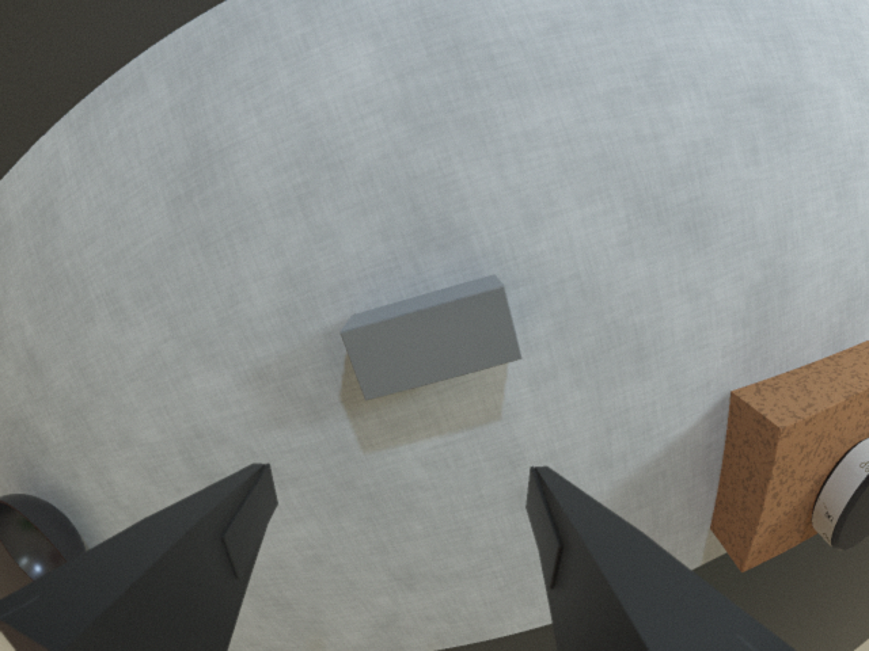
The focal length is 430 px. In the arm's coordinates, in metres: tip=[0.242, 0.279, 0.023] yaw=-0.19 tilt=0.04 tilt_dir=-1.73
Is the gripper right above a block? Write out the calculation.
Block: at (432, 338)
Going straight down, the gripper lands at: (414, 353)
Offset right in the image ≈ 0.008 m
Offset up in the image ≈ 0.007 m
Image right, in the arm's axes = (cos(yaw), sin(yaw)) = (cos(-0.19), sin(-0.19)) = (0.982, -0.189)
Image up, in the arm's axes = (-sin(yaw), cos(yaw)) = (0.189, 0.982)
Move = offset right · image right + offset up · image up = 0.008 · (0.982, -0.189) + 0.007 · (0.189, 0.982) = (0.009, 0.005) m
New position = tip + move = (0.242, 0.279) + (0.009, 0.005) = (0.251, 0.284) m
Distance to move = √(0.009² + 0.005²) = 0.010 m
Lined up (within 0.02 m)? 0.010 < 0.02, so yes
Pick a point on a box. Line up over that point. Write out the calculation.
Box: at (786, 452)
Going straight down, the gripper lands at: (414, 353)
Offset right in the image ≈ 0.225 m
Offset up in the image ≈ -0.063 m
Image right, in the arm's axes = (cos(yaw), sin(yaw)) = (cos(-0.19), sin(-0.19)) = (0.982, -0.189)
Image up, in the arm's axes = (-sin(yaw), cos(yaw)) = (0.189, 0.982)
Move = offset right · image right + offset up · image up = 0.225 · (0.982, -0.189) + (-0.063) · (0.189, 0.982) = (0.209, -0.104) m
New position = tip + move = (0.242, 0.279) + (0.209, -0.104) = (0.451, 0.175) m
Distance to move = √(0.209² + (-0.104)²) = 0.233 m
Already lined up (within 0.02 m)? 0.233 ≥ 0.02, so no
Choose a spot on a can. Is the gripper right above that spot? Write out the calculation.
Can: at (845, 499)
Going straight down, the gripper lands at: (414, 353)
Offset right in the image ≈ 0.282 m
Offset up in the image ≈ -0.095 m
Image right, in the arm's axes = (cos(yaw), sin(yaw)) = (cos(-0.19), sin(-0.19)) = (0.982, -0.189)
Image up, in the arm's axes = (-sin(yaw), cos(yaw)) = (0.189, 0.982)
Move = offset right · image right + offset up · image up = 0.282 · (0.982, -0.189) + (-0.095) · (0.189, 0.982) = (0.259, -0.147) m
New position = tip + move = (0.242, 0.279) + (0.259, -0.147) = (0.501, 0.132) m
Distance to move = √(0.259² + (-0.147)²) = 0.298 m
Lined up (within 0.02 m)? 0.298 ≥ 0.02, so no
